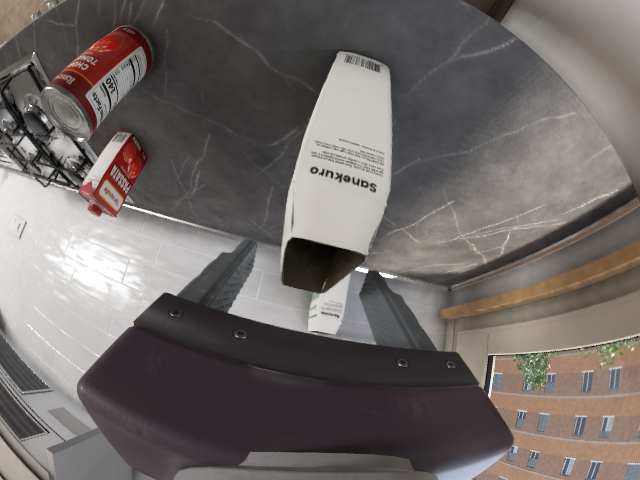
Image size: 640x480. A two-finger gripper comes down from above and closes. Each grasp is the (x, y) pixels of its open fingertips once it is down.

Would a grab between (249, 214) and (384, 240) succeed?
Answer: No

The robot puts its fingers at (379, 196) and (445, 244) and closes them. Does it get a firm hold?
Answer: No

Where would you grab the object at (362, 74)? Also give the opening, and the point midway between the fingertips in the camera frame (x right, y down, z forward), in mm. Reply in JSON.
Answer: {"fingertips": [[280, 150], [389, 213]], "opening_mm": 63, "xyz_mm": [10, -25, 108]}

